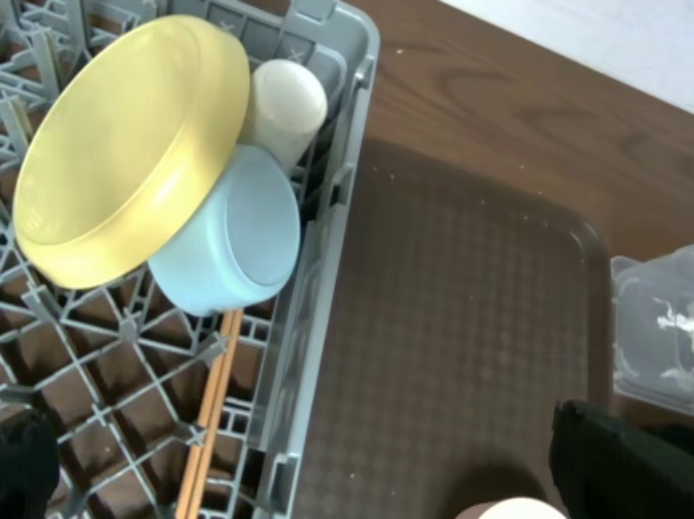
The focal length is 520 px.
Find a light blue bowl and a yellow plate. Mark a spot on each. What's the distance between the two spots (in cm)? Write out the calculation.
Light blue bowl: pixel (221, 265), depth: about 30.3 cm
Yellow plate: pixel (136, 136), depth: about 27.3 cm
Gap across the image: about 8.0 cm
Depth gap = 30.3 - 27.3 = 3.0 cm
Distance = sqrt(gap across the image^2 + depth gap^2) = sqrt(8.0^2 + 3.0^2) = 8.5 cm
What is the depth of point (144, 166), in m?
0.256
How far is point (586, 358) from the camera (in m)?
0.486
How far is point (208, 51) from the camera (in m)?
0.273
